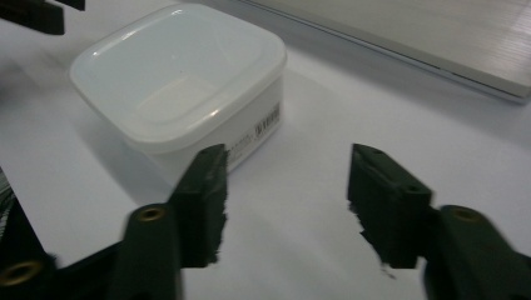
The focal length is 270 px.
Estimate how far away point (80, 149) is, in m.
0.222
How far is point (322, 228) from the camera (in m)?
0.166
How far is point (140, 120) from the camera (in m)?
0.143
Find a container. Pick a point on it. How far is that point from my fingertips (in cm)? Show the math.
Where the fingertips would meet: pixel (286, 165), depth ≈ 11.2 cm
Container: pixel (178, 78), depth ≈ 16.7 cm
Forward = object depth − fingertip depth = 16.7 − 11.2 = 5.5 cm
Right of the fingertips ≈ -6.2 cm
Down from the fingertips ≈ -5.1 cm
Straight-line distance = √(forward² + right² + down²) = √(5.5² + (-6.2)² + (-5.1)²) = 9.7 cm
